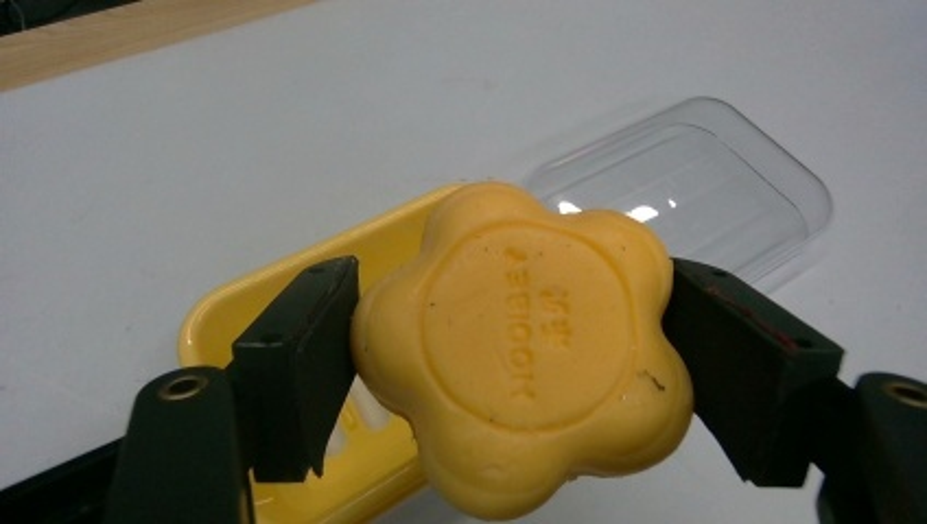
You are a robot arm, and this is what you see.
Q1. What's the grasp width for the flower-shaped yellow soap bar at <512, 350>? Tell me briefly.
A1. The real width of the flower-shaped yellow soap bar at <512, 350> is roughly 5.6 cm.

